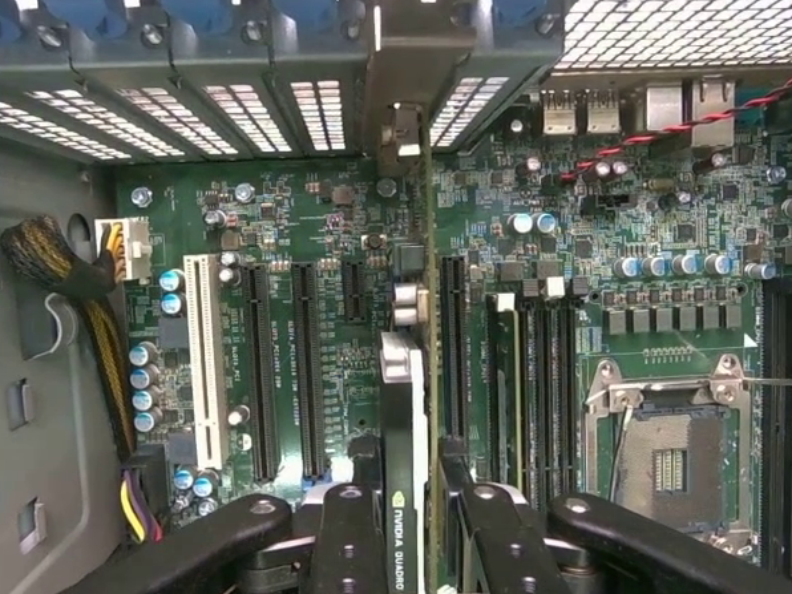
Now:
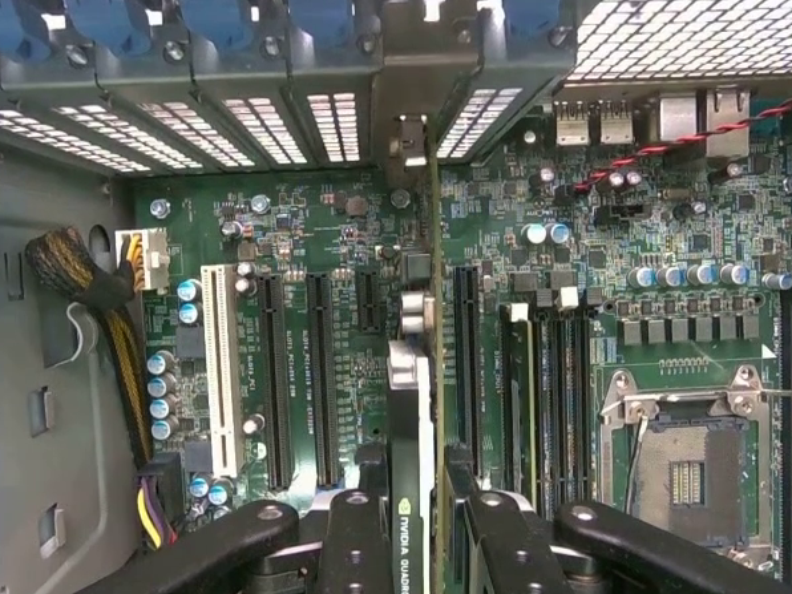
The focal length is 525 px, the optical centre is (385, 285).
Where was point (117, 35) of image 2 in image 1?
[92, 17]
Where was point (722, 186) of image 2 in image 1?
[706, 176]
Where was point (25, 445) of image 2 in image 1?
[4, 439]
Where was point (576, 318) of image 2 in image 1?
[561, 307]
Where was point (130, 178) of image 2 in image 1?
[110, 166]
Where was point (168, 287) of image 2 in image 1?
[150, 277]
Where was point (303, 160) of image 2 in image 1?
[288, 148]
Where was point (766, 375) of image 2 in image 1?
[747, 364]
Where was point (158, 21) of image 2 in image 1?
[135, 3]
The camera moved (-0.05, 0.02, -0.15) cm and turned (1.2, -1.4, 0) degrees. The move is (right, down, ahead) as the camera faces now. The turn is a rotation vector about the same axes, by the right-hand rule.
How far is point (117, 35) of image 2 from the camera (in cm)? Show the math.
Same point in image 1: (92, 17)
Lens distortion: small
With the camera's turn undone = (92, 17) rotated by (-1.2, 1.4, 0) degrees = (111, 34)
Shift in x = 111 - 117 = -6 px, too small to triangulate
Estimated depth ≈ 10.1 cm
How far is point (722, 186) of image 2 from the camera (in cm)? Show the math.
Same point in image 1: (706, 176)
Lens distortion: small
With the camera's turn undone = (706, 176) rotated by (-1.2, 1.4, 0) degrees = (723, 186)
Shift in x = 723 - 722 = 1 px, too small to triangulate
Estimated depth ≈ 22.5 cm
